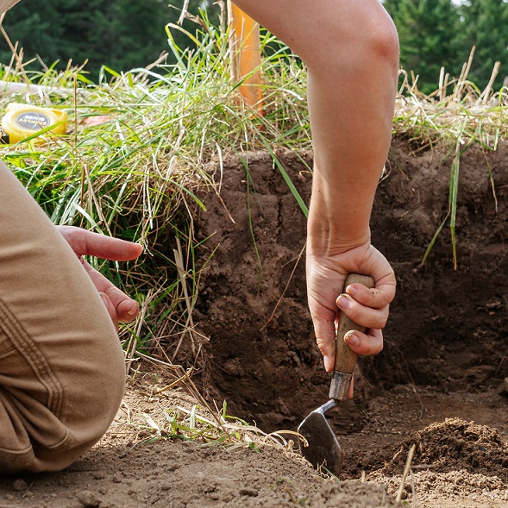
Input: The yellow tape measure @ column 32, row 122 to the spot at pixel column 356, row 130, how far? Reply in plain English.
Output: Approximately 0.75 m.
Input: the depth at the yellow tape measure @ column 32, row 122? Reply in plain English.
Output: The depth is 1.71 m.
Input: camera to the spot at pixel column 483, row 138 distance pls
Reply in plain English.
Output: Somewhere near 1.61 m.
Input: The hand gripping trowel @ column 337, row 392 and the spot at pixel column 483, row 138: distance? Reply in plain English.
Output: 0.56 m or so.
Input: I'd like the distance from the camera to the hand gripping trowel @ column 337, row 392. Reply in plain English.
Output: I'd say 1.20 m.
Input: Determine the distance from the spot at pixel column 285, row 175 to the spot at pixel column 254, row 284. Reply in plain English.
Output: About 0.14 m apart.
